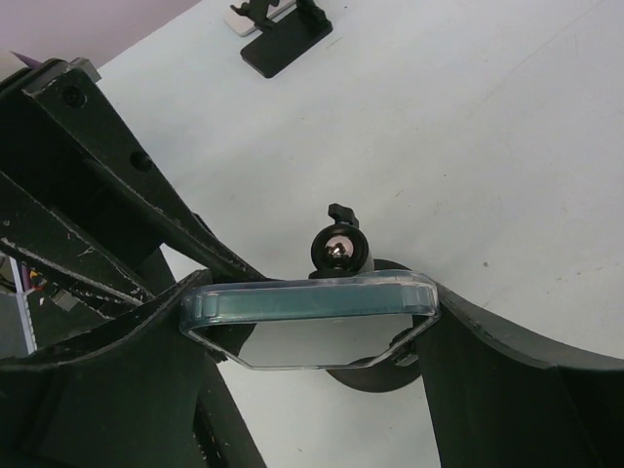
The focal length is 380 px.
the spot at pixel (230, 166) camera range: 0.447 m
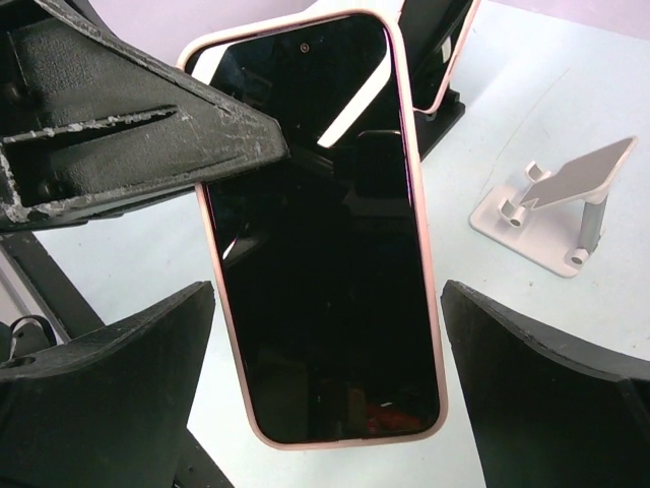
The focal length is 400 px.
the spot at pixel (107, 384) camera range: 0.081 m
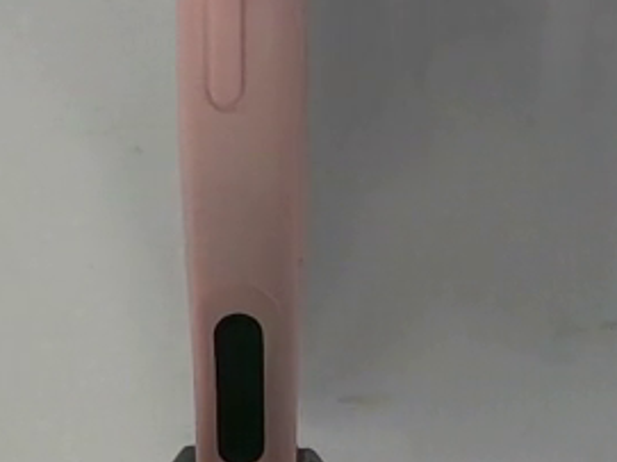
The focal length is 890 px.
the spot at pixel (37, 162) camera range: 0.206 m
